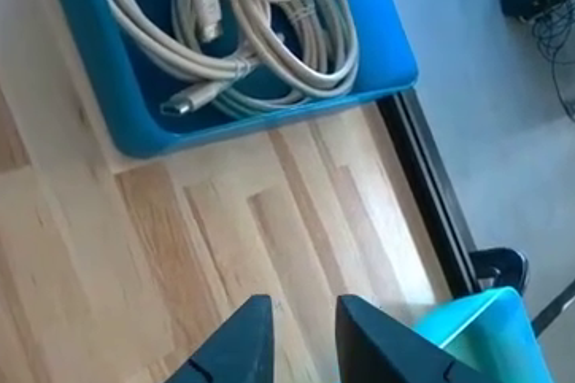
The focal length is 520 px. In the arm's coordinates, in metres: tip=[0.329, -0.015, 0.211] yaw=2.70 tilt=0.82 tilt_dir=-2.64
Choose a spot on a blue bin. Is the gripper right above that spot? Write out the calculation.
Blue bin: at (134, 88)
Where the gripper would land: (70, 349)
Gap right in the picture ≈ 0.006 m
Gap up in the picture ≈ 0.137 m
Picture right, in the arm's axes = (cos(yaw), sin(yaw)) = (cos(2.70), sin(2.70)) = (-0.904, 0.427)
Picture up, in the arm's axes = (-sin(yaw), cos(yaw)) = (-0.427, -0.904)
Move = gap right × picture right + gap up × picture up = 0.006 × (-0.904, 0.427) + 0.137 × (-0.427, -0.904) = (-0.064, -0.121) m
Target = tip + move = (0.329, -0.015) + (-0.064, -0.121) = (0.265, -0.136) m
Length of the move = √((-0.064)² + (-0.121)²) = 0.137 m
Lined up (within 0.02 m)? 0.137 ≥ 0.02, so no
